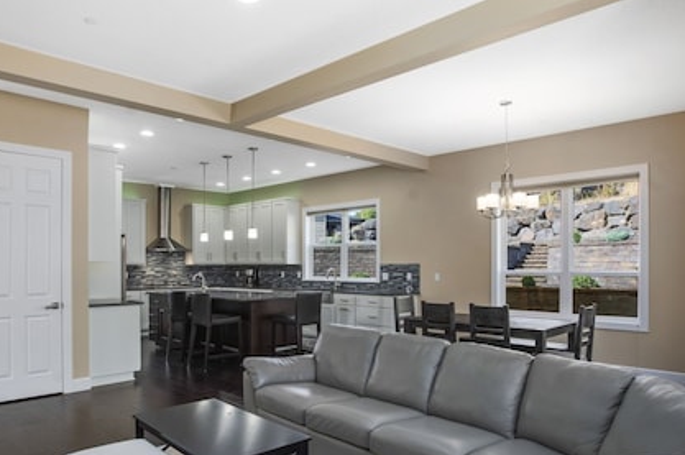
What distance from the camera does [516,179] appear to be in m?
6.49

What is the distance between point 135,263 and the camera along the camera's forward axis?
8936mm

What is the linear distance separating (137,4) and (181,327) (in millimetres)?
5082

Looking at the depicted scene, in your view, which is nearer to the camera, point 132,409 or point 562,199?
point 132,409

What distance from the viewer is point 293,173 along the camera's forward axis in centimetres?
855

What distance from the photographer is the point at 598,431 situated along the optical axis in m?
2.20

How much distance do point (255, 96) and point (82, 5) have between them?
5.87ft

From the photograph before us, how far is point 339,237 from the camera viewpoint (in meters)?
8.83

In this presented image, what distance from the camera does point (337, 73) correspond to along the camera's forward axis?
4087mm

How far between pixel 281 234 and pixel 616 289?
5.45m

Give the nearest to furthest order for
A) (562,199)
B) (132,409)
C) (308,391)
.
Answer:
(308,391)
(132,409)
(562,199)

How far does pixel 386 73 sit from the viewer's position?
3.84 meters

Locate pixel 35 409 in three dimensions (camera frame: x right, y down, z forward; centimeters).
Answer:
(-270, 160, 419)

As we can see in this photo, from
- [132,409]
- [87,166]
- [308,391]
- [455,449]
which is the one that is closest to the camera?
[455,449]

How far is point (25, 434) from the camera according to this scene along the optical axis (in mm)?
3608

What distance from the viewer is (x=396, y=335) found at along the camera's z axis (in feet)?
11.1

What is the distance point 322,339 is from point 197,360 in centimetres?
337

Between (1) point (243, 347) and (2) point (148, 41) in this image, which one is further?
(1) point (243, 347)

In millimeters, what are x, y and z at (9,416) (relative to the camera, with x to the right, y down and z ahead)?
(-2810, 1593, 4010)

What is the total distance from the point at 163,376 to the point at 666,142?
6050 millimetres

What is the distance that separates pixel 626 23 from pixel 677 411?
2.66m

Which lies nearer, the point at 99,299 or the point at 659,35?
the point at 659,35

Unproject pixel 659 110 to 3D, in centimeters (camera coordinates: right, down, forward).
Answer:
(326, -118, 535)
